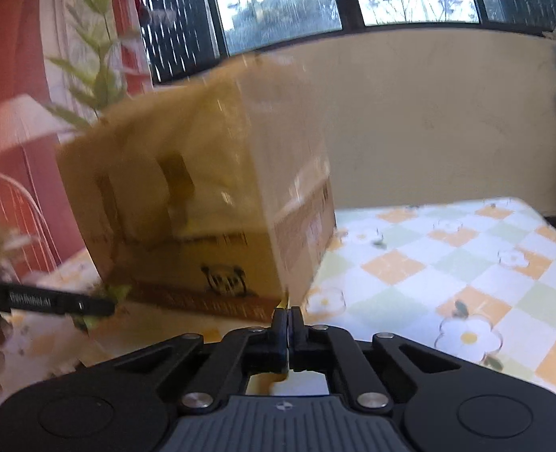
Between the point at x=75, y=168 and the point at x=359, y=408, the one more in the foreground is the point at x=359, y=408.
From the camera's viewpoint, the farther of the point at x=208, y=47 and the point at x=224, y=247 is the point at x=208, y=47.
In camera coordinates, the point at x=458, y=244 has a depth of thirty-one centimetres.
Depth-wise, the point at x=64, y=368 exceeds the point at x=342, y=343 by sixteen centimetres.
